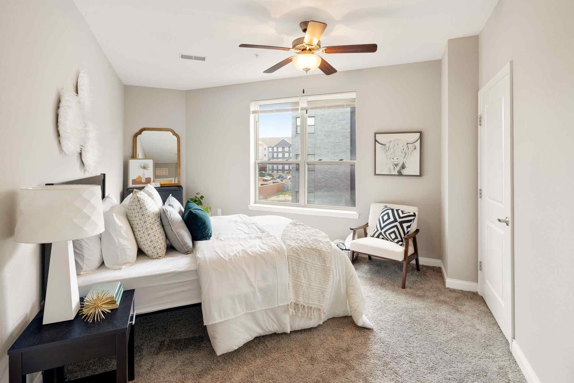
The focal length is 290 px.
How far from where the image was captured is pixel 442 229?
360 cm

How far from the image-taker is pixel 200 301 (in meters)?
2.16

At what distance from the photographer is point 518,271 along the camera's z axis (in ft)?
6.63

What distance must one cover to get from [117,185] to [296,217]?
264cm

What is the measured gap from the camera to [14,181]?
152 cm

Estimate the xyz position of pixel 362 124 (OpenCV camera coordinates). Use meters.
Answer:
(1.07, -0.94, 4.10)

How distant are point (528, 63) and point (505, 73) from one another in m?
0.38

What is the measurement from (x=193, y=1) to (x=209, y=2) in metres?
0.13

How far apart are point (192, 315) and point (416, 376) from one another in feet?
6.01

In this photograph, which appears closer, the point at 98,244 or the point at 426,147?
the point at 98,244

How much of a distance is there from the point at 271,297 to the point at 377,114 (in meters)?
2.93

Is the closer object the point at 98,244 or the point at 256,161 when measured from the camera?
the point at 98,244

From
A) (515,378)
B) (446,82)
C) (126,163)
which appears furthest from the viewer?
(126,163)

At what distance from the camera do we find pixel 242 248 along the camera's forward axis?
2309mm

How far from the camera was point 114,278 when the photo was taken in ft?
6.39

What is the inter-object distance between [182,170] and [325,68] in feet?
10.7

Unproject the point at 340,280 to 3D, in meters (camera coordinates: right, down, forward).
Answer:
(0.45, 0.75, 2.45)

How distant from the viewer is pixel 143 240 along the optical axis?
2238 mm

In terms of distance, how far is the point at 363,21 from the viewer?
8.84 ft

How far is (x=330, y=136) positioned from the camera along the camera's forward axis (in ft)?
14.5

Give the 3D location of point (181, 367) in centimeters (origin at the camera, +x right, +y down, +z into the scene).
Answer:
(-69, 115, 191)

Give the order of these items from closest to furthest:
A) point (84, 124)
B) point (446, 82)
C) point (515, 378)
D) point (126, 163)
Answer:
1. point (515, 378)
2. point (84, 124)
3. point (446, 82)
4. point (126, 163)

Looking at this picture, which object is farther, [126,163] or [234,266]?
[126,163]
